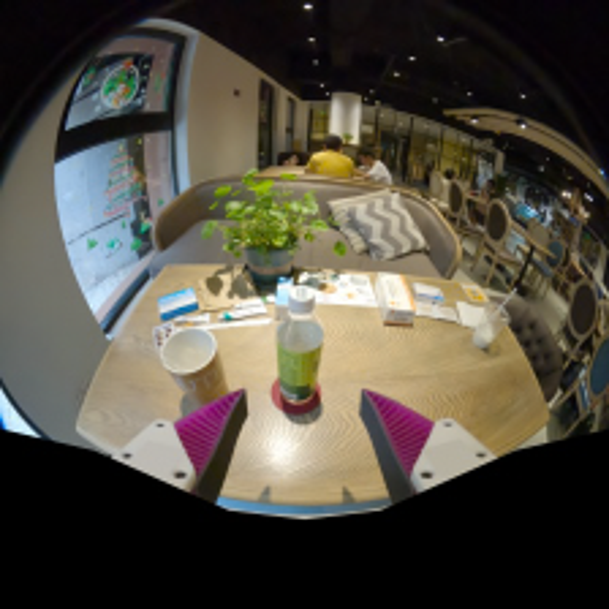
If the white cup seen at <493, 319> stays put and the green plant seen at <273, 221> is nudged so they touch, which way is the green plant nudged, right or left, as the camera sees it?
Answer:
right
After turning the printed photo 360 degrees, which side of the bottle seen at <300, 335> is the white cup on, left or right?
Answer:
right
